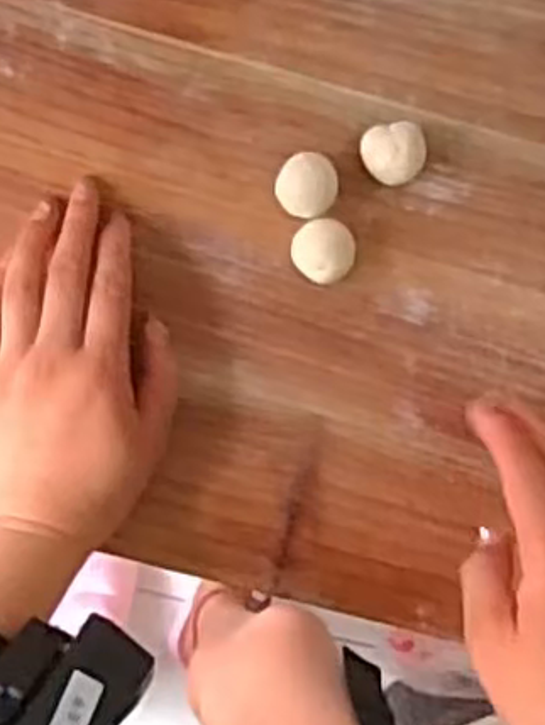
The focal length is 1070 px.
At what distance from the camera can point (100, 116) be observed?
19.15 inches

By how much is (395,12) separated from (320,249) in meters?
0.126

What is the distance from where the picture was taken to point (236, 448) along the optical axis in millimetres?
501

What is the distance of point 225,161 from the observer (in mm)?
499

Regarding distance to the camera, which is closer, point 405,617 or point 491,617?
point 491,617

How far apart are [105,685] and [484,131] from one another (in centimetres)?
30.1

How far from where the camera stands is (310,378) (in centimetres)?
50.6

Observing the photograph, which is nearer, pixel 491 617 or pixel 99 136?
pixel 491 617

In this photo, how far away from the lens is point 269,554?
0.510m

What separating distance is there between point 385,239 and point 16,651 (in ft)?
0.817

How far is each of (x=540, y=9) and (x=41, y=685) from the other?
0.383 metres

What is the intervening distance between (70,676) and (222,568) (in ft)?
0.429

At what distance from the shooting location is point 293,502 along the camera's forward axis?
1.667 feet

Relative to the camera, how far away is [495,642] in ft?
1.410

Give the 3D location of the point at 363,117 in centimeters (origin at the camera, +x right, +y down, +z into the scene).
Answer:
(4.3, -11.8, 51.3)

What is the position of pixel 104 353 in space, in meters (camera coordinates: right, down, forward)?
(-0.072, -0.004, 0.456)

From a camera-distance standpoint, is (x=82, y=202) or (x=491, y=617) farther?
(x=82, y=202)

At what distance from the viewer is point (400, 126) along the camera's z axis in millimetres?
495

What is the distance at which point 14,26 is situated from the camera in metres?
0.480

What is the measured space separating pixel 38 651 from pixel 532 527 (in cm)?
19.3

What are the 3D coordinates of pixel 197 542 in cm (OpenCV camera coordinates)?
(-3.6, 8.3, 51.0)
